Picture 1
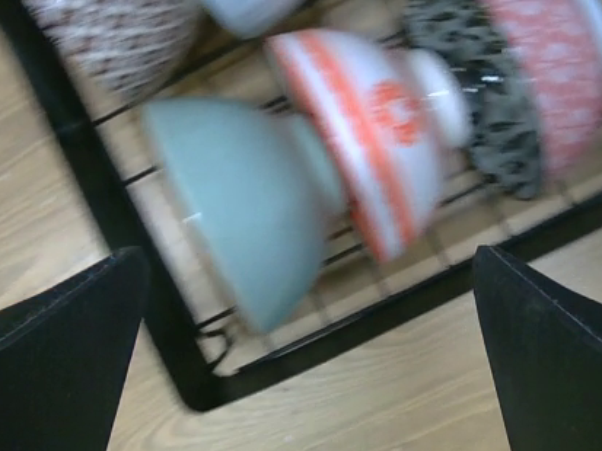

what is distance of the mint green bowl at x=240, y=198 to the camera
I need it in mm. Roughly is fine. Approximately 216 millimeters.
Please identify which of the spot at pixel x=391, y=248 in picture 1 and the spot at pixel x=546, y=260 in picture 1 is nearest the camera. The spot at pixel x=391, y=248 in picture 1.
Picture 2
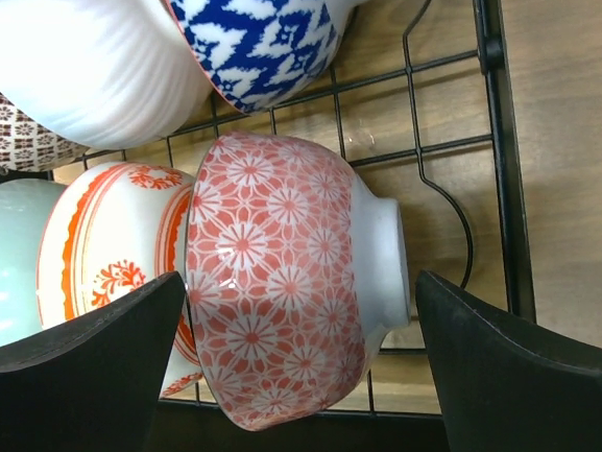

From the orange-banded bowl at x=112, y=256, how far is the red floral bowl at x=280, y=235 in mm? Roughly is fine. Approximately 69 millimeters.
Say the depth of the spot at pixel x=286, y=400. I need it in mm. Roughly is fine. Approximately 126 millimeters.
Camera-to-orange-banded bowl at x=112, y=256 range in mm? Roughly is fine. Approximately 148 millimeters.
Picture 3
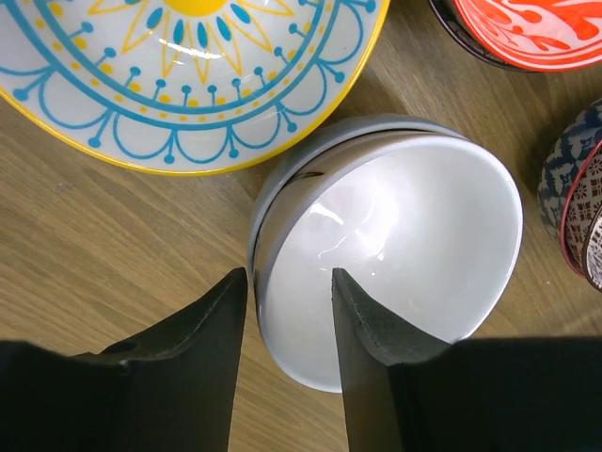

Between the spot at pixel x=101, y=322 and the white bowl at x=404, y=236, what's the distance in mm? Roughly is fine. Approximately 198 millimeters.
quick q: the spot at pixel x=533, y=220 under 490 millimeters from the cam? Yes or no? Yes.
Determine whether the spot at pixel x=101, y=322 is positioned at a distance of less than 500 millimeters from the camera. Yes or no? Yes.
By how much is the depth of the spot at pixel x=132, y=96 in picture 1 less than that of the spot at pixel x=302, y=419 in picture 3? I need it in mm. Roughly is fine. 55 millimeters.
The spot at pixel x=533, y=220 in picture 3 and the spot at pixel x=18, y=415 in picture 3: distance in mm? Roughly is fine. Approximately 282 millimeters.
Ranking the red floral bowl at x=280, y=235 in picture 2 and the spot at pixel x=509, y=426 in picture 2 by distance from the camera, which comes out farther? The red floral bowl at x=280, y=235 in picture 2.
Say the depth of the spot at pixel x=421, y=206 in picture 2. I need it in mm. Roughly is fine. Approximately 206 millimeters.
